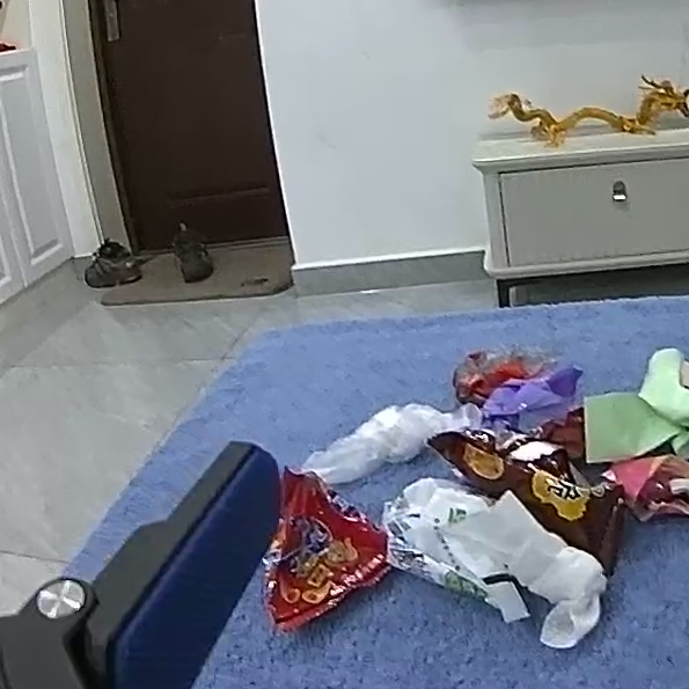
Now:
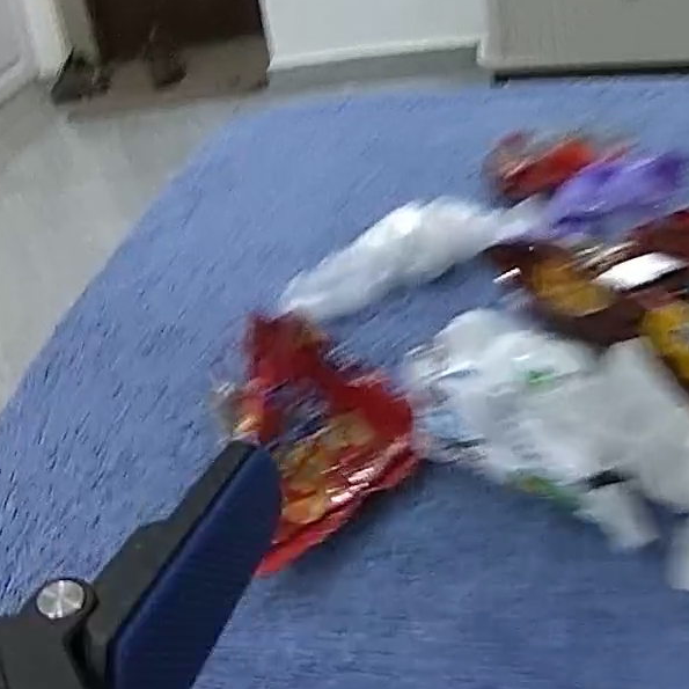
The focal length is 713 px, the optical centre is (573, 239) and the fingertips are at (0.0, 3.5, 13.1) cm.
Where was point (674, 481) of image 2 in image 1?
[543, 580]
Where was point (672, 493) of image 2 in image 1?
[542, 588]
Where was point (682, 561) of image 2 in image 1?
[550, 630]
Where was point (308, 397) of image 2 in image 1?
[317, 527]
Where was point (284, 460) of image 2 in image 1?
[300, 566]
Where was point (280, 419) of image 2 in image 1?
[298, 538]
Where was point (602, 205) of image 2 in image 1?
[519, 407]
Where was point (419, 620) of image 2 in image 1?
[381, 662]
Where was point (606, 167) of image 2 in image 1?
[525, 380]
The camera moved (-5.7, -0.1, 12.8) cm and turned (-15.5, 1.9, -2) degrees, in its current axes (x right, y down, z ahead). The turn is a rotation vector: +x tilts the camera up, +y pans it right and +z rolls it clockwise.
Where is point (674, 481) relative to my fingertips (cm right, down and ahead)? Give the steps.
Match in image 1: (543, 580)
Lens distortion: large, but it mostly cancels out here
Corrected for the turn = (543, 580) rotated by (15.5, -1.9, 2) degrees = (515, 364)
Shift in x = 515 - 674 = -159 px
Pixels from centre = 515 - 573 = -58 px
Depth = (focal length * move right - pixels from centre * move ahead) / shift = (713 * (-5.7) - (-58) * 12.8) / (-159) = (-4064.1 - (-742.4)) / (-159) = -3321.7 / (-159) = 20.9 cm
Right of the camera: about 3.1 cm
Down from the camera: about 7.4 cm
From the fingertips = (right, down, depth) - fingertips = (3.1, 7.4, 20.9) - (0.0, 3.5, 13.1) = (3.1, 3.9, 7.8) cm
Would the fingertips close on that exact spot? no
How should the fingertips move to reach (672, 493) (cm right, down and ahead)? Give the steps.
Match in image 1: (542, 588)
Lens distortion: large, but it mostly cancels out here
Corrected for the turn = (542, 588) rotated by (15.5, -1.9, 2) degrees = (514, 371)
Shift in x = 514 - 672 = -158 px
Pixels from centre = 514 - 573 = -59 px
Depth = (focal length * move right - pixels from centre * move ahead) / shift = (713 * (-5.7) - (-59) * 12.8) / (-158) = (-4064.1 - (-755.2)) / (-158) = -3308.9 / (-158) = 20.9 cm
Right of the camera: about 3.0 cm
Down from the camera: about 7.9 cm
From the fingertips = (right, down, depth) - fingertips = (3.0, 7.9, 20.9) - (0.0, 3.5, 13.1) = (3.0, 4.4, 7.8) cm
Would the fingertips close on that exact spot? no
